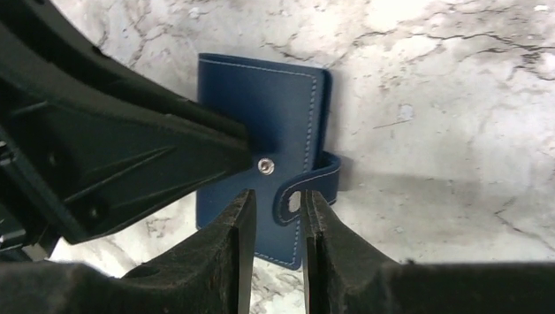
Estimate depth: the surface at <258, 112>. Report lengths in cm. 19.5 cm
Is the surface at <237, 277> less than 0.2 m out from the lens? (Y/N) Y
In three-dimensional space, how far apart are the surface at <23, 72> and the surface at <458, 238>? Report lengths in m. 0.187 m
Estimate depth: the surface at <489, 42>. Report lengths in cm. 14.7 cm
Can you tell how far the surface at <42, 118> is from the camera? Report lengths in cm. 15.0 cm
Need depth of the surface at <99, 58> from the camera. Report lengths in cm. 17.4 cm
